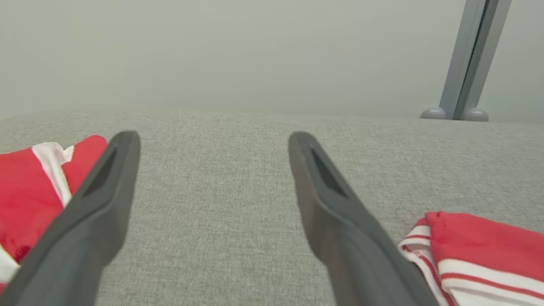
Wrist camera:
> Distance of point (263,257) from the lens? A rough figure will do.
0.24 m.
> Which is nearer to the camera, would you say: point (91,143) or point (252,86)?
Point (91,143).
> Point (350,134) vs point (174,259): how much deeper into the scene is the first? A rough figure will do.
0.14 m.
